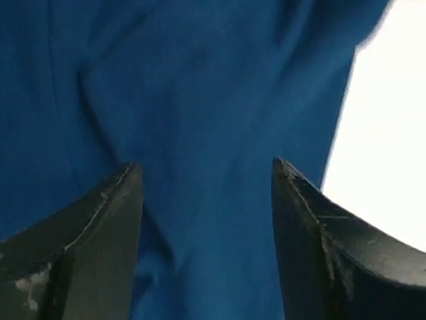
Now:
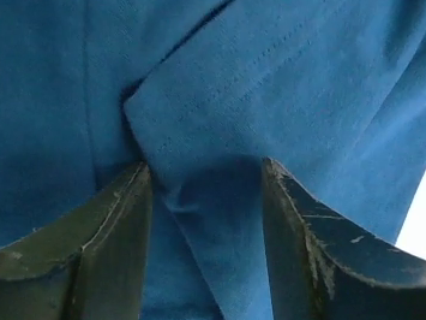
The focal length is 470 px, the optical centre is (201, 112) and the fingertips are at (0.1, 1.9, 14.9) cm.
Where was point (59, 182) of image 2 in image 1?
[38, 141]
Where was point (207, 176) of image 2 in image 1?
[148, 136]
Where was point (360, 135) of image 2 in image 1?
[265, 103]
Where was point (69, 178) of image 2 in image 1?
[45, 138]
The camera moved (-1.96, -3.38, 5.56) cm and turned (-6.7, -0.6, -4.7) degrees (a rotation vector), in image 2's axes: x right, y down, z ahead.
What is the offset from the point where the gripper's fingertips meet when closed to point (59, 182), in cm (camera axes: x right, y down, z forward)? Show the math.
In image 1: (38, 141)
Lens distortion: small
Corrected for the turn = (38, 141) rotated by (6.7, 0.6, 4.7) degrees = (44, 73)
Shift in y = 73 - 182 = -109 px
Pixels from centre = 73 - 112 = -39 px
Depth = (focal length × move down - pixels from centre × move ahead) / shift = (470 × (-3.38) - (-39) × 5.56) / (-109) = (-1588.6 - (-216.84)) / (-109) = -1371.76 / (-109) = 12.6 cm
Right of the camera = (x - centre x) × depth / focal length = (59 - 201) × 12.6 / 470 = -3.8 cm
Down from the camera = (y - centre y) × depth / focal length = (182 - 112) × 12.6 / 470 = 1.9 cm
From the fingertips = (right, down, depth) - fingertips = (-3.8, 1.9, 12.6) - (0.1, 1.9, 14.9) = (-3.9, 0.0, -2.3) cm
Between the fingers? no
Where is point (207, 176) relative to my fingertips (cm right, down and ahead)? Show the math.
In image 1: (148, 136)
Lens distortion: small
Corrected for the turn = (148, 136) rotated by (6.7, 0.6, 4.7) degrees = (153, 77)
Shift in y = 77 - 176 = -99 px
Pixels from centre = 77 - 112 = -35 px
Depth = (focal length × move down - pixels from centre × move ahead) / shift = (470 × (-3.38) - (-35) × 5.56) / (-99) = (-1588.6 - (-194.6)) / (-99) = -1394 / (-99) = 14.1 cm
Right of the camera = (x - centre x) × depth / focal length = (207 - 201) × 14.1 / 470 = 0.2 cm
Down from the camera = (y - centre y) × depth / focal length = (176 - 112) × 14.1 / 470 = 1.9 cm
From the fingertips = (right, down, depth) - fingertips = (0.2, 1.9, 14.1) - (0.1, 1.9, 14.9) = (0.1, 0.0, -0.8) cm
Between the fingers? yes
